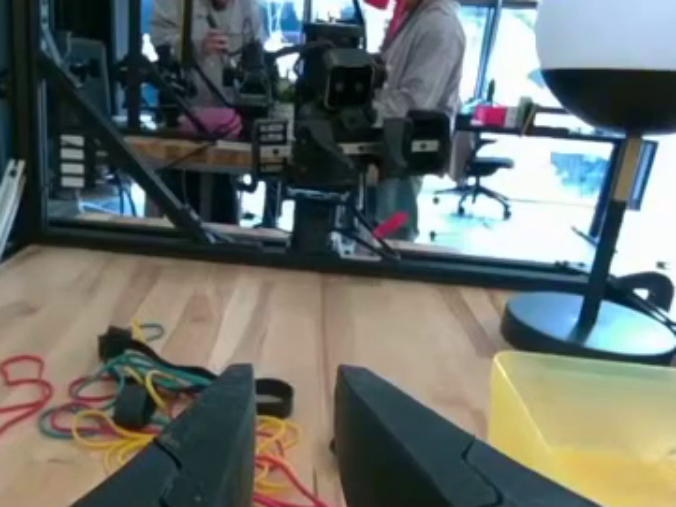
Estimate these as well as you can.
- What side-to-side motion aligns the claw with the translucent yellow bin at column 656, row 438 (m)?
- Seen from the wrist camera, the translucent yellow bin is offset from the fingertips by 0.276 meters to the right.
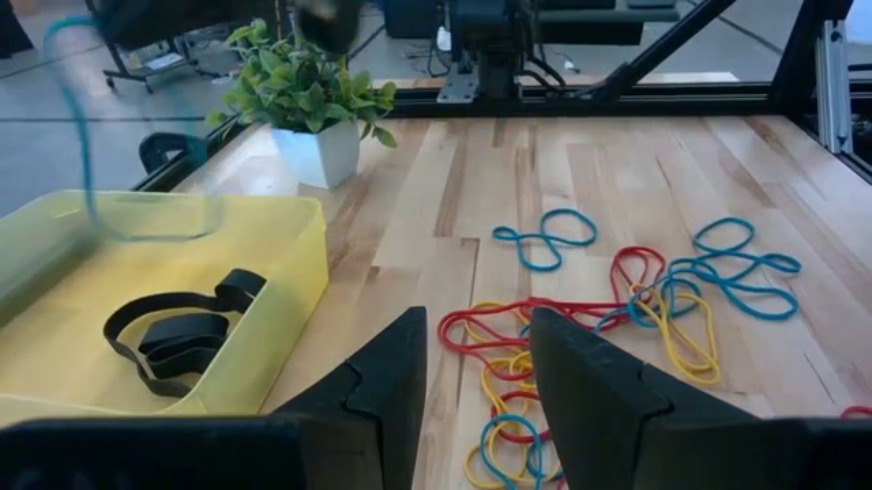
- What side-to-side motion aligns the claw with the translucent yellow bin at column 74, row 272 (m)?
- Seen from the wrist camera, the translucent yellow bin is offset from the fingertips by 0.330 meters to the left.
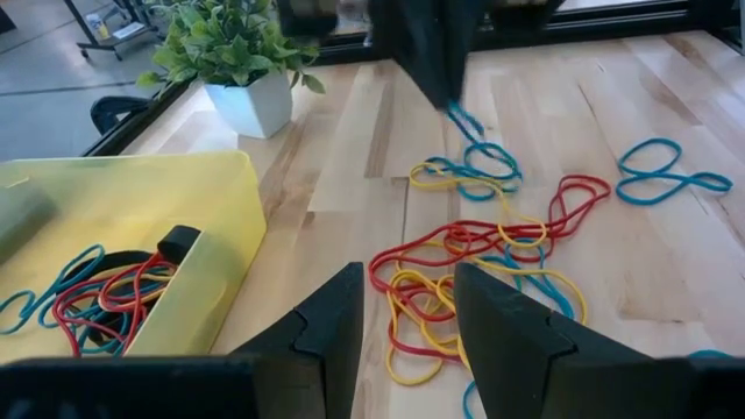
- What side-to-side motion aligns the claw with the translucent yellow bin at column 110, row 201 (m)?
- Seen from the wrist camera, the translucent yellow bin is offset from the fingertips by 0.257 meters to the left.
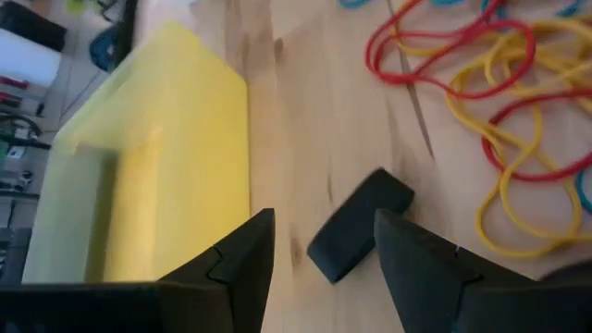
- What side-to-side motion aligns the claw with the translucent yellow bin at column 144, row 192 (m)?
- Seen from the wrist camera, the translucent yellow bin is offset from the fingertips by 0.168 meters to the left.
